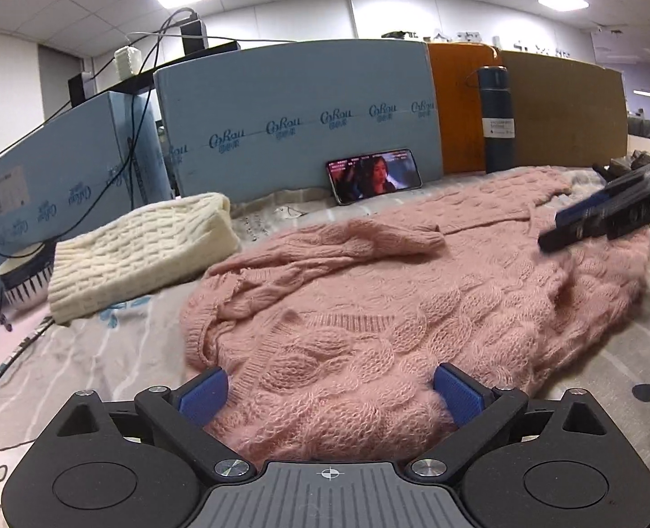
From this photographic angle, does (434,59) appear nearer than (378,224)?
No

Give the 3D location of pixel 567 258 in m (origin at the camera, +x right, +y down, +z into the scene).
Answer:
(0.176, -0.007, 0.198)

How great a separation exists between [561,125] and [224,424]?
34.50 inches

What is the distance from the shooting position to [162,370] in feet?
0.613

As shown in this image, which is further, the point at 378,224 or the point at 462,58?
the point at 462,58

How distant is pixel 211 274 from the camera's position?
25.8 cm

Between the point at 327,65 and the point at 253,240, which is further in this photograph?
the point at 327,65

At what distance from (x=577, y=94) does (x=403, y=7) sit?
4.122 m

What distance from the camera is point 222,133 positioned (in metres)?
0.452

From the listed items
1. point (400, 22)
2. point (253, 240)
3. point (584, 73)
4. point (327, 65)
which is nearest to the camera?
point (253, 240)

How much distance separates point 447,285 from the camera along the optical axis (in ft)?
0.654

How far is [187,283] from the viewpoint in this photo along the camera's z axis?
1.087 ft

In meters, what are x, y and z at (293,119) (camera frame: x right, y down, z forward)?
(-0.048, -0.223, 0.482)

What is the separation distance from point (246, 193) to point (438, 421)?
17.69 inches

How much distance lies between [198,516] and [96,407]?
0.176ft

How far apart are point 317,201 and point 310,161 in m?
0.065

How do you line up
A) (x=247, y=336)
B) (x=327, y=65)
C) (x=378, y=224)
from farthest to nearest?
(x=327, y=65) → (x=378, y=224) → (x=247, y=336)

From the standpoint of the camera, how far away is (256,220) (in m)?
0.460

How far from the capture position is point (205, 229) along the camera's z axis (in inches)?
12.64

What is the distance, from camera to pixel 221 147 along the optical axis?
1.502 ft

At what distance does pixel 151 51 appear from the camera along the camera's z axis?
0.435 m

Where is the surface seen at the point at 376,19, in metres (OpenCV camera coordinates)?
(0.625, -3.154, 3.432)

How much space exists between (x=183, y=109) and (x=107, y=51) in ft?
14.349
